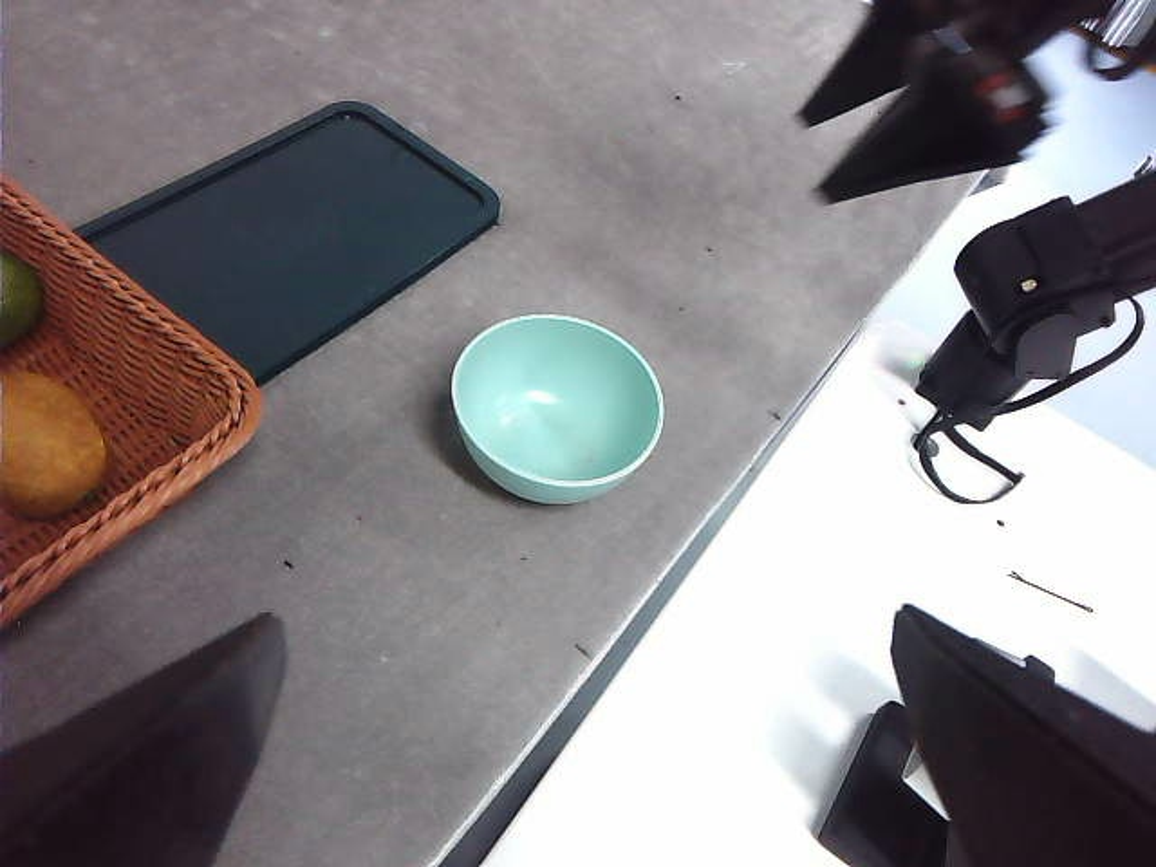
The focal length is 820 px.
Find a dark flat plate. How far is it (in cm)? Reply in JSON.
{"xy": [289, 235], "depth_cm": 55.3}
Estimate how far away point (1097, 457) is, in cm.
58.7
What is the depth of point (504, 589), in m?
0.442
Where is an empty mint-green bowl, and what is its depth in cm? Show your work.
Location: (555, 405)
Edge pixels: (452, 410), (663, 410)
Span in pixels = 663 - 452 = 211 px
True span: about 12.3 cm
Distance = focal length * true span / span in pixels = 820 * 12.3 / 211 = 47.8 cm
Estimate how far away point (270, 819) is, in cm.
35.7
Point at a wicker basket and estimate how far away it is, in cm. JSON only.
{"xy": [143, 362], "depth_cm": 43.0}
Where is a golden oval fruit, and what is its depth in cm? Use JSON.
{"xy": [46, 443], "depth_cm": 37.6}
